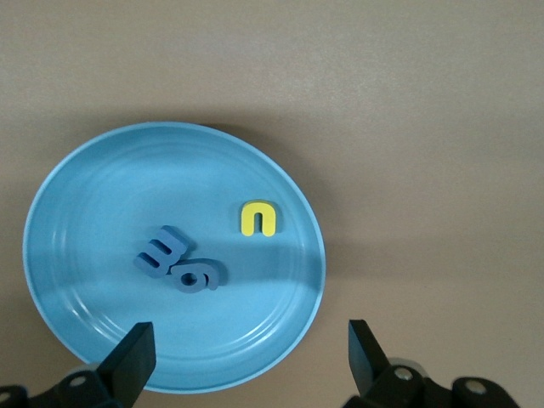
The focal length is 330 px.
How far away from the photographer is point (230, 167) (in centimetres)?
21.6

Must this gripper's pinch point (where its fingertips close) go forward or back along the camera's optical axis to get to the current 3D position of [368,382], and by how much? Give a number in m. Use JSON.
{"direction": "back", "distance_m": 0.047}

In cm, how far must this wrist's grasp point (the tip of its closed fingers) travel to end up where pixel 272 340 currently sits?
9.0

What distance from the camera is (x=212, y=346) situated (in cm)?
25.3

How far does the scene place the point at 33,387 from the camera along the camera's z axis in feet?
0.87

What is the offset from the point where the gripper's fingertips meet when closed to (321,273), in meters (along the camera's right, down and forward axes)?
(0.043, -0.015, 0.054)

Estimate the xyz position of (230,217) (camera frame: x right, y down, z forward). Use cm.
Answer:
(-3.0, 0.8, 22.9)

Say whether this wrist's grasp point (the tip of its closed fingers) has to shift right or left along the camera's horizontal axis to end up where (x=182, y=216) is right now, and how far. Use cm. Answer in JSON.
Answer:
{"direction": "left", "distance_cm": 5.2}

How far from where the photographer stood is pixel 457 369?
0.904ft

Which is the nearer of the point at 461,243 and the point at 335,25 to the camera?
the point at 335,25

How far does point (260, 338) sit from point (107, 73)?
211 mm

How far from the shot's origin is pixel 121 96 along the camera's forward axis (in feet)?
0.68

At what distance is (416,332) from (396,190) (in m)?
0.12

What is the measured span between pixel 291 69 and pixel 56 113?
15.3 cm

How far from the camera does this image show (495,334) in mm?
267

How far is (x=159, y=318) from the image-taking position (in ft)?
0.81

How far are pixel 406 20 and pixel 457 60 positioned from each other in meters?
0.04

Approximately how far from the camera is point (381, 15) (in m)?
0.20

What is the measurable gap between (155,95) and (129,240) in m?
0.10

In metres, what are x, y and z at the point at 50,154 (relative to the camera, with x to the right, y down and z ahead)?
(-0.148, -0.034, 0.216)

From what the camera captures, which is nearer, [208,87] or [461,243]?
[208,87]

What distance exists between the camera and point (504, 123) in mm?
221

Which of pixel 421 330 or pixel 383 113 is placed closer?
pixel 383 113

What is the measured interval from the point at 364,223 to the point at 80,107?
0.21 metres

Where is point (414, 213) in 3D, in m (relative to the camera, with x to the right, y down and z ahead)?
(0.101, 0.006, 0.236)
